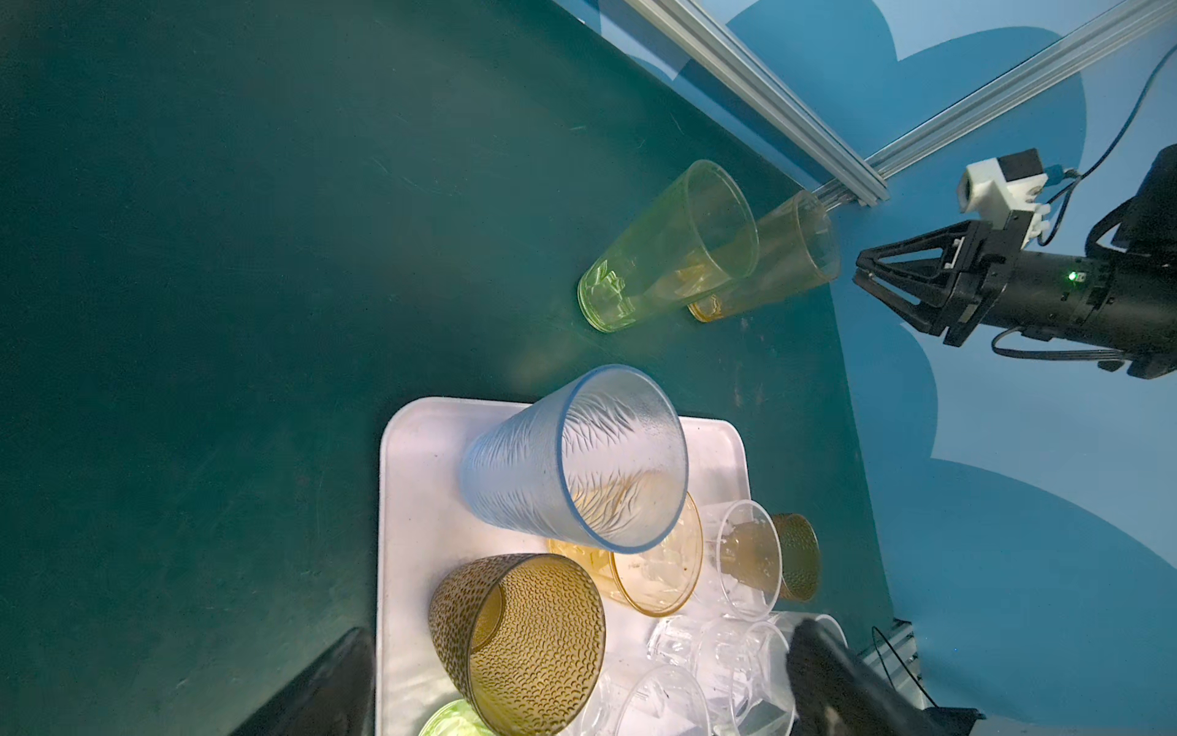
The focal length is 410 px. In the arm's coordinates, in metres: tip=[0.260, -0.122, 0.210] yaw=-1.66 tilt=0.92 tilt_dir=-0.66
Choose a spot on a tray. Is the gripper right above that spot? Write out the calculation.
Tray: pixel (431, 532)
Going straight down, the gripper lands at: (386, 574)
Gap right in the image: about 0.025 m
Gap up in the image: about 0.021 m
Image right, in the arm's axes = (cos(yaw), sin(yaw)) = (cos(-1.66), sin(-1.66)) = (-0.089, -0.996)
Image up, in the arm's axes = (-sin(yaw), cos(yaw)) = (0.996, -0.089)
Move = gap right * image right + gap up * image up = 0.025 * (-0.089, -0.996) + 0.021 * (0.996, -0.089) = (0.019, -0.027) m
Goal = tip + move = (0.260, -0.122) + (0.019, -0.027) = (0.279, -0.149) m
Length of the move = sqrt(0.019^2 + (-0.027)^2) = 0.033 m
Lined up (within 0.02 m)? 0.033 >= 0.02, so no
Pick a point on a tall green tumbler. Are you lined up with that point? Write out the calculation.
Tall green tumbler: pixel (688, 246)
Going straight down, the gripper lands at: (386, 574)
Gap right in the image: about 0.140 m
Gap up in the image: about 0.190 m
Image right, in the arm's axes = (cos(yaw), sin(yaw)) = (cos(-1.66), sin(-1.66)) = (-0.089, -0.996)
Image up, in the arm's axes = (-sin(yaw), cos(yaw)) = (0.996, -0.089)
Move = gap right * image right + gap up * image up = 0.140 * (-0.089, -0.996) + 0.190 * (0.996, -0.089) = (0.177, -0.156) m
Goal = tip + move = (0.260, -0.122) + (0.177, -0.156) = (0.437, -0.278) m
Length of the move = sqrt(0.177^2 + (-0.156)^2) = 0.236 m
Lined up (within 0.02 m)? 0.236 >= 0.02, so no
